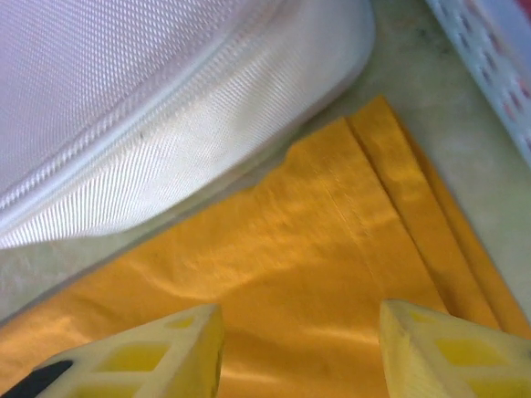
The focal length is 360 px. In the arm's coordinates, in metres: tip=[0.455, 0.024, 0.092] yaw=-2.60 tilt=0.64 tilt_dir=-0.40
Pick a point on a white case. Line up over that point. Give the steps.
White case: at (137, 97)
Where the gripper would land: (365, 270)
Gap right in the picture ≈ -0.040 m
Gap up in the picture ≈ 0.060 m
Picture right, in the arm's axes = (cos(yaw), sin(yaw)) = (cos(-2.60), sin(-2.60)) = (-0.857, -0.516)
Picture up, in the arm's axes = (-sin(yaw), cos(yaw)) = (0.516, -0.857)
Move = gap right · picture right + gap up · picture up = -0.040 · (-0.857, -0.516) + 0.060 · (0.516, -0.857) = (0.065, -0.031) m
Target = tip + move = (0.455, 0.024) + (0.065, -0.031) = (0.520, -0.007) m
Length of the move = √(0.065² + (-0.031)²) = 0.072 m
Lined up before the move (within 0.02 m)? 0.072 ≥ 0.02, so no
